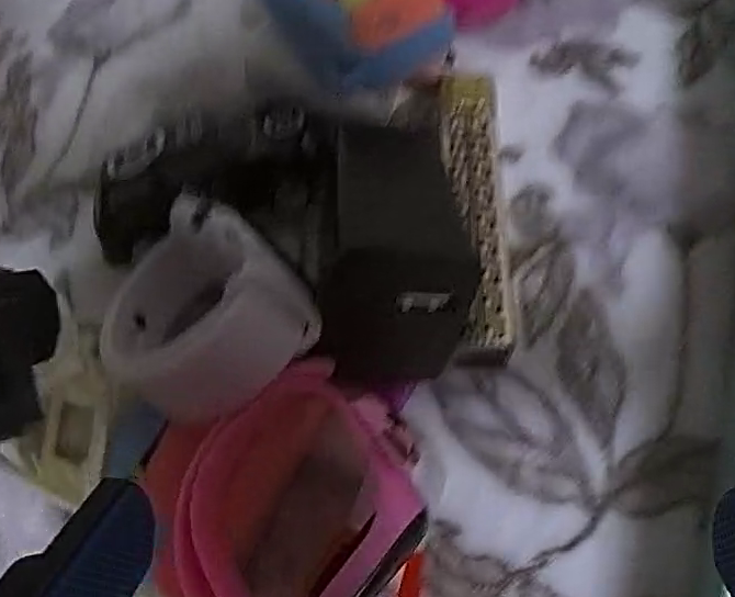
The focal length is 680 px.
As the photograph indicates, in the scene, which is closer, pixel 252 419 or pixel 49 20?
pixel 252 419

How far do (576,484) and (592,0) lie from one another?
0.519 feet

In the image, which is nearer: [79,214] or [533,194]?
[533,194]

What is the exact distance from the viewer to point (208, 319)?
13.4 cm

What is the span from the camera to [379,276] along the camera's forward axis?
135mm

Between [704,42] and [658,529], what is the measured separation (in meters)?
0.156

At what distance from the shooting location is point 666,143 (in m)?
0.184

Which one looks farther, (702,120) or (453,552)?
(702,120)

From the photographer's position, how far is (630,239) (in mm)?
177

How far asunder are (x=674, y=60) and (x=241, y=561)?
0.639 ft

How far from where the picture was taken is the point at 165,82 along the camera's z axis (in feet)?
0.739

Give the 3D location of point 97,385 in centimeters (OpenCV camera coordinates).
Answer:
(-6.8, 2.2, 16.0)

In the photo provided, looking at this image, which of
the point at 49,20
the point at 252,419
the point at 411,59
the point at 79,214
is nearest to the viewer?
the point at 252,419

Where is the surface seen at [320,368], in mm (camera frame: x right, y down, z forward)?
(-10, 15, 147)

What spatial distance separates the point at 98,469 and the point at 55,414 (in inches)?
0.77

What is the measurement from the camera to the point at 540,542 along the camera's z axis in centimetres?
15.5

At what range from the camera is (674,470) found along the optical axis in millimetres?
155

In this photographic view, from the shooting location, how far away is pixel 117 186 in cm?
17.5

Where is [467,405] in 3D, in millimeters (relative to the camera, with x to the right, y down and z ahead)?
(25, 27, 170)

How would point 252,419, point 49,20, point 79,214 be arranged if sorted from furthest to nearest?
point 49,20 > point 79,214 > point 252,419

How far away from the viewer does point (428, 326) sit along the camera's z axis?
0.147 meters

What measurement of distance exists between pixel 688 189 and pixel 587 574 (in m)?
0.111

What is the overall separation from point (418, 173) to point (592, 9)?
0.109 meters
